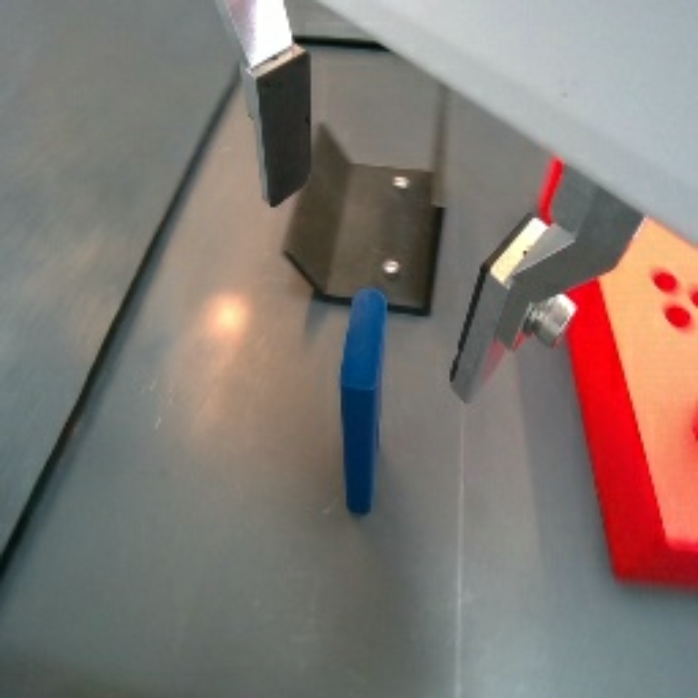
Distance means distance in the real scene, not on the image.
Report the point-to-point distance between point (83, 601) and point (677, 263). Round it. Answer in a sentence.

I'd say 0.37 m.

Please identify which of point (677, 263) and point (391, 203) is nearest the camera. Answer in a sentence.

The nearer one is point (677, 263).

Looking at this photo, what's the depth of point (304, 143)? Round it. Tell me briefly.

0.16 m, roughly.

camera to point (154, 601) distance pls
Round it. Answer in a sentence.

That's 0.23 m.

Guess how far point (522, 593) is from the lens. Round it. Tell me briefly.

Depth: 0.22 m.

How far is point (304, 143) located from point (154, 601)? Round it. Tell me briefly.

Around 0.19 m.

For this image, determine the depth of point (505, 148). Round it. Tell me briefly.

0.39 m from the camera.

